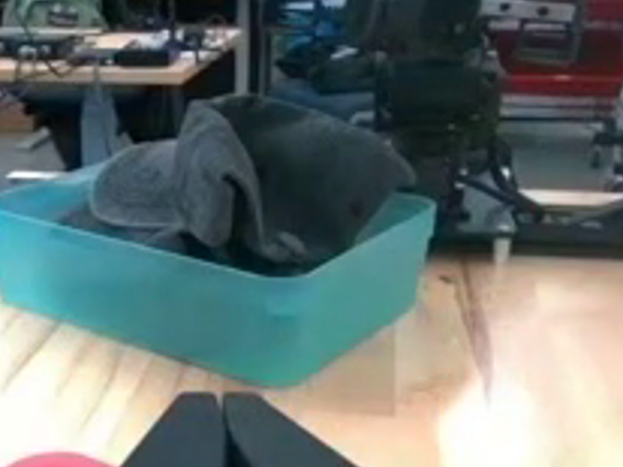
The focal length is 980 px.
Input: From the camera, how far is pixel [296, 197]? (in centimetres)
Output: Close to 62.2 cm.
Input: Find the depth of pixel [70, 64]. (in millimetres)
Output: It's 2094 mm away.
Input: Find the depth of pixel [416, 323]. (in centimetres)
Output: Depth: 63.3 cm.
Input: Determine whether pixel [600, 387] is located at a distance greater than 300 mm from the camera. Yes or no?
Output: Yes
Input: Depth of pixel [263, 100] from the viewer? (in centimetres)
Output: Close to 63.6 cm.
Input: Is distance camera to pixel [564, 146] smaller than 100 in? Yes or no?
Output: No
